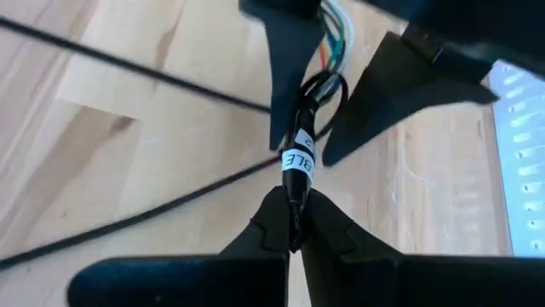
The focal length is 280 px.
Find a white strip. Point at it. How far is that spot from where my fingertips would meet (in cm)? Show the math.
Where the fingertips would meet: at (296, 201), depth ≈ 10.9 cm
White strip: at (298, 160), depth ≈ 10.0 cm
Forward = object depth − fingertip depth = 10.0 − 10.9 = -0.9 cm
Right of the fingertips ≈ 0.0 cm
Down from the fingertips ≈ -1.6 cm
Total distance = √(forward² + right² + down²) = √((-0.9)² + 0.0² + (-1.6)²) = 1.8 cm
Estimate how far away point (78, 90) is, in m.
0.144
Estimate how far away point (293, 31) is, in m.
0.105
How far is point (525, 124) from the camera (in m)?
0.227
